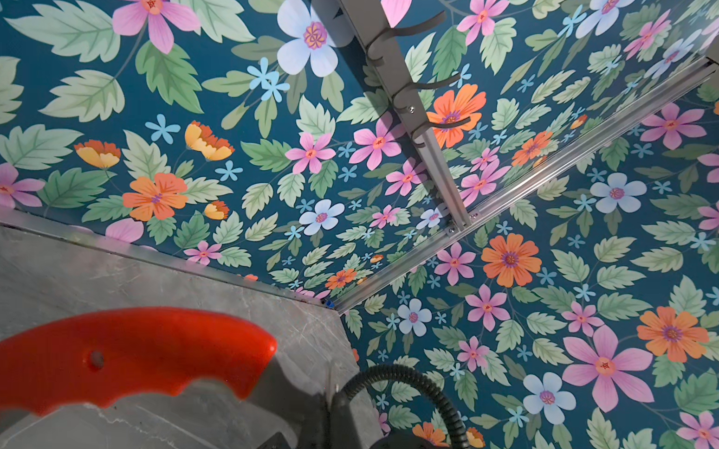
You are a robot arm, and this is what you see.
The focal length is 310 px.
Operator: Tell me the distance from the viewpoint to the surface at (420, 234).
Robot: 799 millimeters
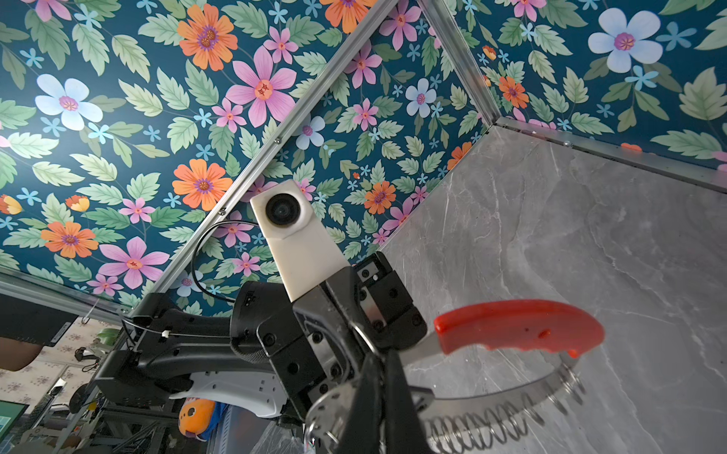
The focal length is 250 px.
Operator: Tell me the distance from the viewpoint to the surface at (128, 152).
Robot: 527 millimeters
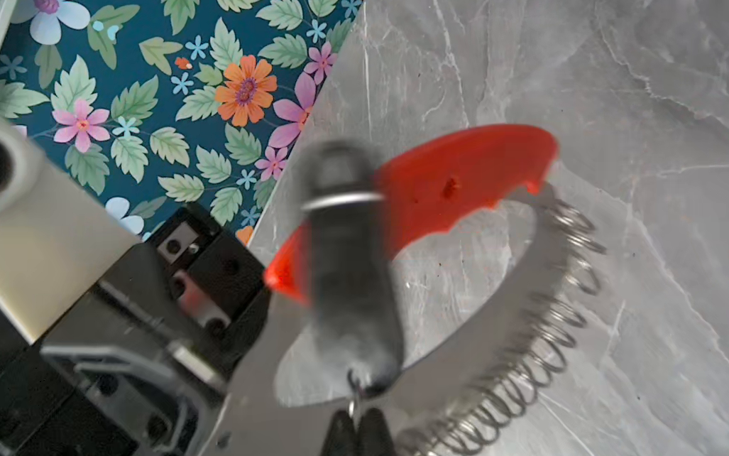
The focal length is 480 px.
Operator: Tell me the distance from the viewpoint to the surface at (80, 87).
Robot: 588 millimeters
